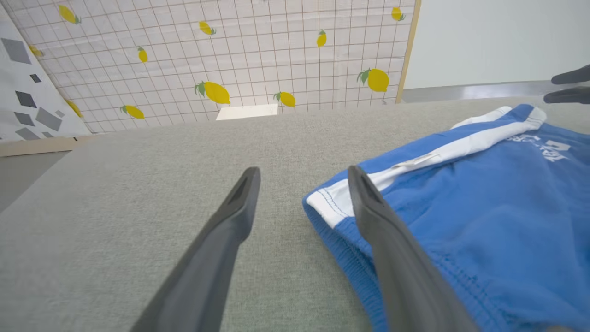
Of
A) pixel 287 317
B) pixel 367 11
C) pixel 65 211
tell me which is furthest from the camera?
pixel 367 11

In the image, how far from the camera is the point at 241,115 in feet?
2.713

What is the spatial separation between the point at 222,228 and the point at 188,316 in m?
0.028

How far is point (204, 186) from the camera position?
23.4 centimetres

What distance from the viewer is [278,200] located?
20.8 cm

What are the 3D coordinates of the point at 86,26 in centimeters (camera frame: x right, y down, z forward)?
(-64.6, -41.7, 68.3)

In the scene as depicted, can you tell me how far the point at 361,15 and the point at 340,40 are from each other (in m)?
0.091

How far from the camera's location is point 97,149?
0.337 metres

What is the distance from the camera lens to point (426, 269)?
0.208ft

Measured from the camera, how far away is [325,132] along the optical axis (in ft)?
0.978

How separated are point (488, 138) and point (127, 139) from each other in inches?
18.43

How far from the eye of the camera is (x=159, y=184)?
245mm

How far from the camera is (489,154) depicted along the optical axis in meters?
0.217

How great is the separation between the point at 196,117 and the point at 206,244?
0.922 metres

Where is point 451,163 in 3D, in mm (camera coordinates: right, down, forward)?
(153, 6, 213)

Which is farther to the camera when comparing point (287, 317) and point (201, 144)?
point (201, 144)

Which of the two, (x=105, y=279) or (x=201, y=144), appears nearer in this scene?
(x=105, y=279)

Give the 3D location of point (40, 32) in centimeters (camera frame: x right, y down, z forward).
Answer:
(-81.6, -40.9, 68.6)

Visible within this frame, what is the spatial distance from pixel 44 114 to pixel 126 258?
1141mm

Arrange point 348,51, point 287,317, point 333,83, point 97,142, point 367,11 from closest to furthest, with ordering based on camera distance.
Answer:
point 287,317 → point 97,142 → point 367,11 → point 348,51 → point 333,83

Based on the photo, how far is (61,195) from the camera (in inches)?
10.18

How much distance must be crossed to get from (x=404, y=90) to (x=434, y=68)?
0.147 m

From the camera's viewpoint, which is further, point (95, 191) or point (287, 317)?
point (95, 191)
